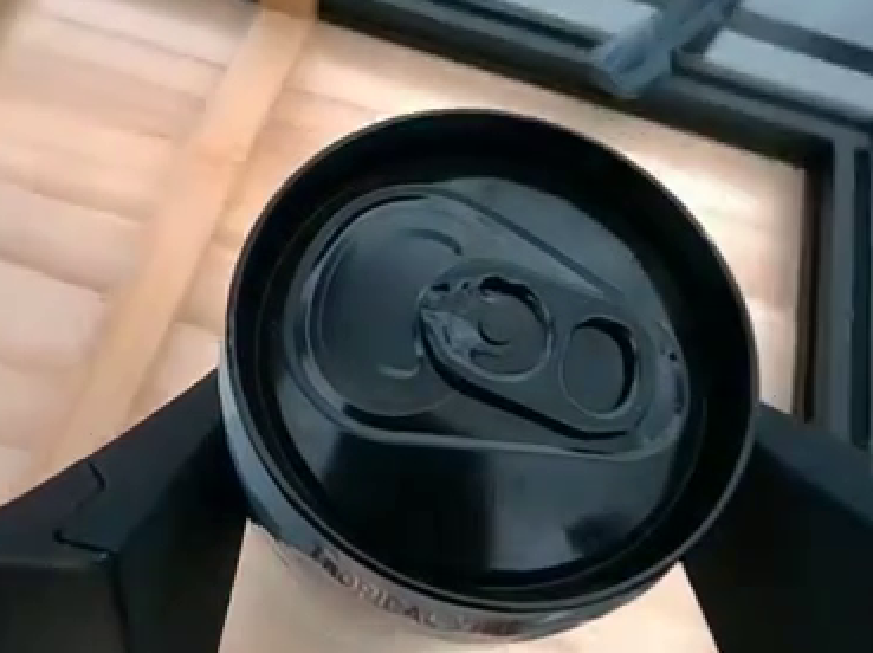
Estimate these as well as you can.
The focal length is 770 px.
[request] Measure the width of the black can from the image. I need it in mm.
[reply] 57 mm.
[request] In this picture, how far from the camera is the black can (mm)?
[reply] 81 mm.
